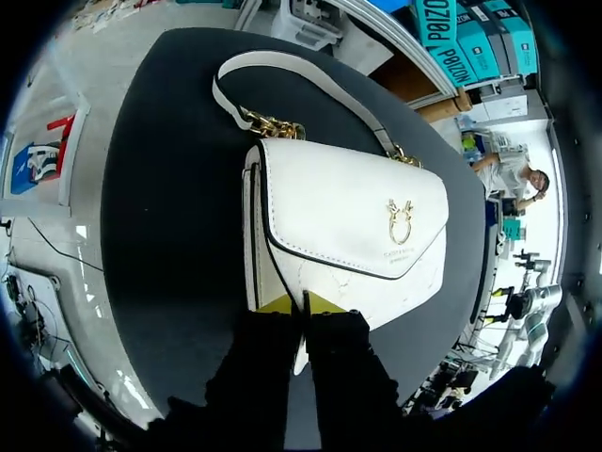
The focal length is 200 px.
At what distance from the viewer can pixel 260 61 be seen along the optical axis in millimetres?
125

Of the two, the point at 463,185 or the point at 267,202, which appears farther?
the point at 463,185

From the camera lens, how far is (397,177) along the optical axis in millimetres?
131

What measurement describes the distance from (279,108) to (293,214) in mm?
99

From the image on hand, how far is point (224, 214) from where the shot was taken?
0.12m

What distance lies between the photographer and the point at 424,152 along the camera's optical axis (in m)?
0.26

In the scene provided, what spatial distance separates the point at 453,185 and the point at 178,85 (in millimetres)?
495

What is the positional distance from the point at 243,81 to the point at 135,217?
0.13 meters

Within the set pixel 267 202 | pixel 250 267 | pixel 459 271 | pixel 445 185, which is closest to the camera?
pixel 267 202

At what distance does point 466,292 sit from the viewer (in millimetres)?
466

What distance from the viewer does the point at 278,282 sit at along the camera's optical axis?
0.363 ft

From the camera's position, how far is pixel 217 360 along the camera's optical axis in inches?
4.61

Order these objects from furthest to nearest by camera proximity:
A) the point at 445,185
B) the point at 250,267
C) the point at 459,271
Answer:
the point at 459,271 → the point at 445,185 → the point at 250,267

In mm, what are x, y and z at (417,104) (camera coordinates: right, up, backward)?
(659, 679, -834)

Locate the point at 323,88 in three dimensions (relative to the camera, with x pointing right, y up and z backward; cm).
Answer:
(2.2, 13.1, -16.0)

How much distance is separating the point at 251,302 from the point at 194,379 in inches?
3.55

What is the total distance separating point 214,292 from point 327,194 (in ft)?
0.31

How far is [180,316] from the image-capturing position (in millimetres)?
106

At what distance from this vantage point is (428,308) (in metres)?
0.28

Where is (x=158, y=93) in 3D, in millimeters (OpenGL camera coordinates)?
(-103, 94, -92)

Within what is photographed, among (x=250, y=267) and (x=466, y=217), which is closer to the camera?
(x=250, y=267)

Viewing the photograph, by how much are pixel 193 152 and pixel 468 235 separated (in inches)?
25.53
